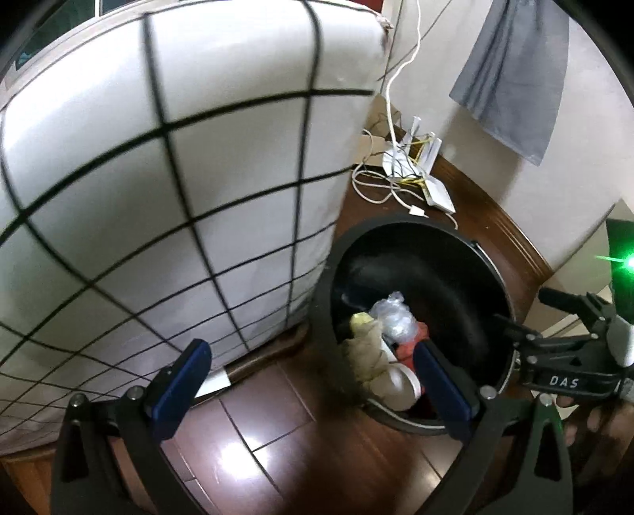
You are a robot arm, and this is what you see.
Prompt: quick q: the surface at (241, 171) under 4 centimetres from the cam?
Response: No

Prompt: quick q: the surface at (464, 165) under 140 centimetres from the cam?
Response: Yes

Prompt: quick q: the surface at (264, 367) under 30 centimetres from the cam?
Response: No

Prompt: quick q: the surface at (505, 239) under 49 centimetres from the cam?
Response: No

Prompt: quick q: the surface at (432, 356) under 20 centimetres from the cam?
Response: Yes

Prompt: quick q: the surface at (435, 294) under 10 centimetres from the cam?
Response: No

